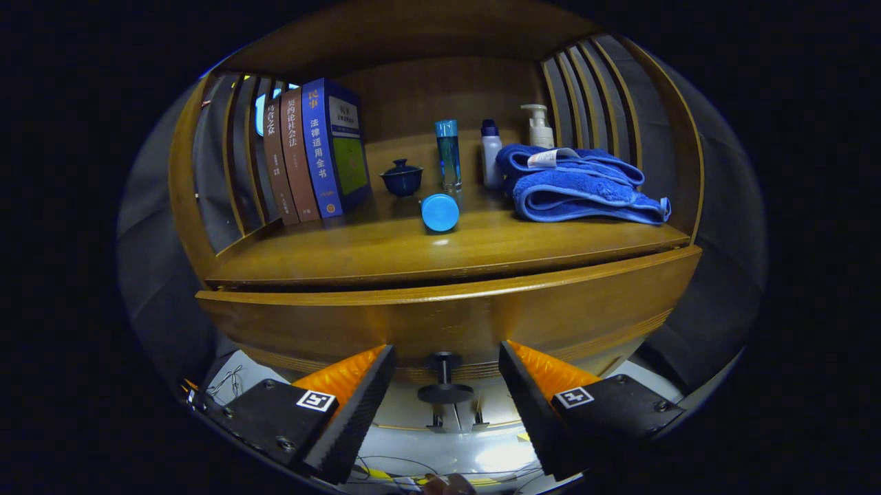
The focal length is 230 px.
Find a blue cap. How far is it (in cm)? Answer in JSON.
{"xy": [438, 205], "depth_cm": 18.1}
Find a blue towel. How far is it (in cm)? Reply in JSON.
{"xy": [579, 190], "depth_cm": 16.0}
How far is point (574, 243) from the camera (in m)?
0.144
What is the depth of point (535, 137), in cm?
31.3
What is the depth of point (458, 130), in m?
0.383
